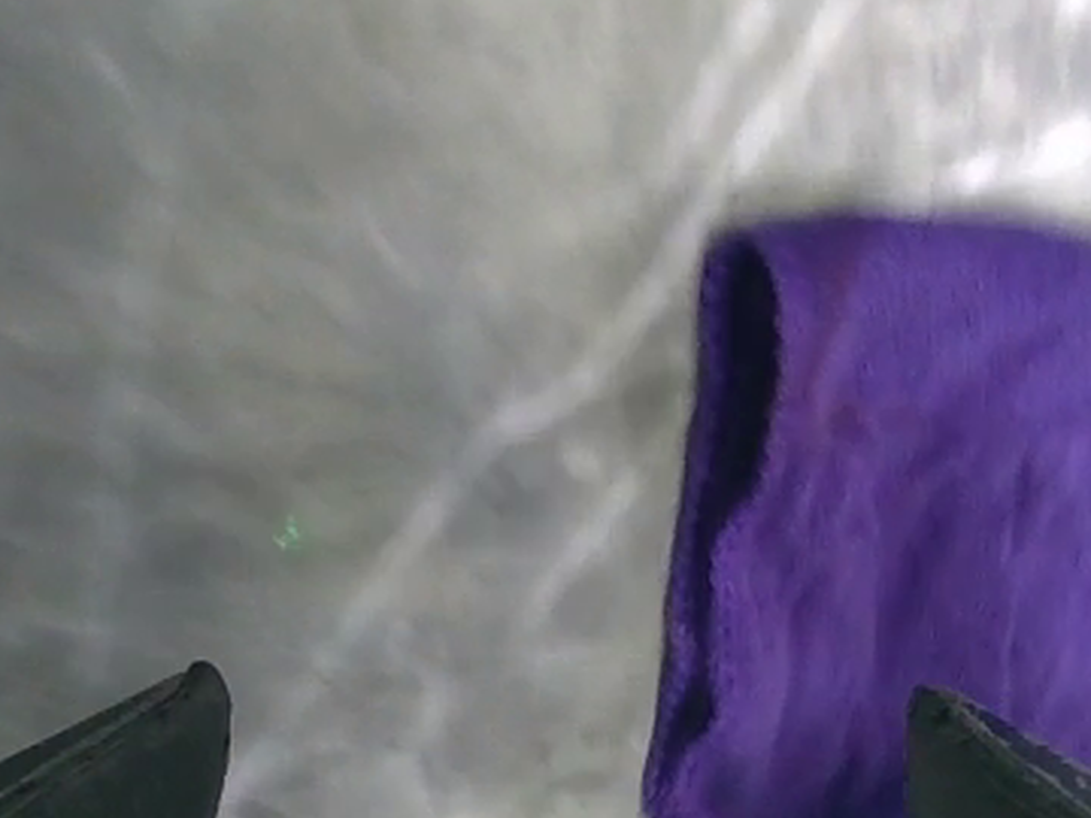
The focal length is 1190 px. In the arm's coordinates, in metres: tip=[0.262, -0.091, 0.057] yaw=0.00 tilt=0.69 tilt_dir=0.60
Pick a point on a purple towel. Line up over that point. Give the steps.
Purple towel: pixel (1007, 468)
Spot straight below the gripper: (393, 544)
Offset right in the image ≈ 0.138 m
Offset up in the image ≈ -0.018 m (as if seen from straight overhead; perspective puts the point's pixel above the landing spot)
Image right, in the arm's axes = (cos(yaw), sin(yaw)) = (cos(0.00), sin(0.00)) = (1.000, 0.000)
Image up, in the arm's axes = (-sin(yaw), cos(yaw)) = (0.000, 1.000)
Move = offset right × image right + offset up × image up = 0.138 × (1.000, 0.000) + (-0.018) × (0.000, 1.000) = (0.138, -0.018) m
Target = tip + move = (0.262, -0.091) + (0.138, -0.018) = (0.400, -0.109) m
Length of the move = √(0.138² + (-0.018)²) = 0.139 m
Lined up before moving (within 0.02 m)? 0.139 ≥ 0.02, so no
